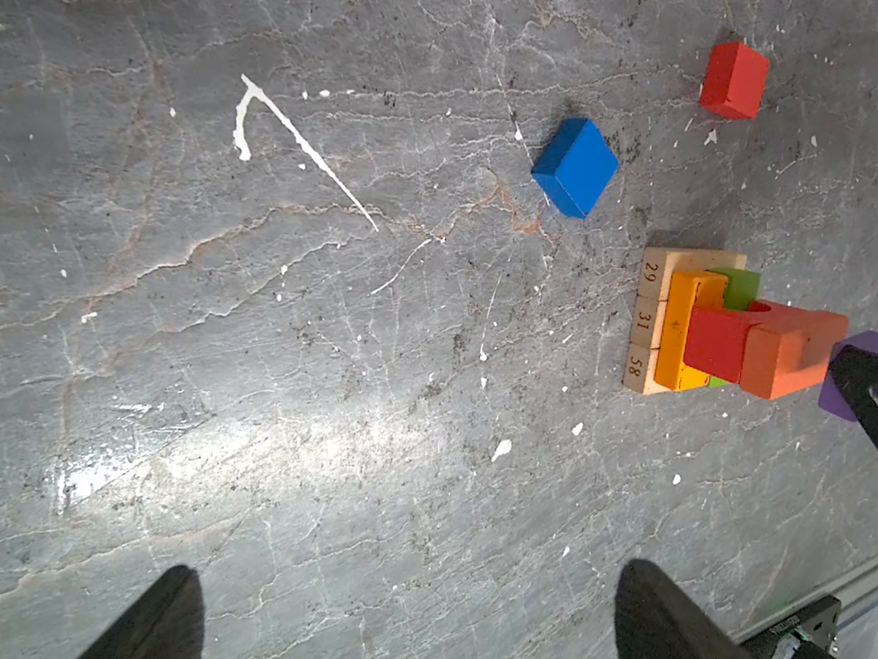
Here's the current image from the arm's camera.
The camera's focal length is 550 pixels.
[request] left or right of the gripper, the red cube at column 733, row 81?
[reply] Right.
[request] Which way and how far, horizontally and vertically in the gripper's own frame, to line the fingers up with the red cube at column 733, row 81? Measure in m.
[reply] 0.168 m to the right and 0.050 m up.
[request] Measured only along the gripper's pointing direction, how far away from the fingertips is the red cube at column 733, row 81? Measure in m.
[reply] 0.231 m.
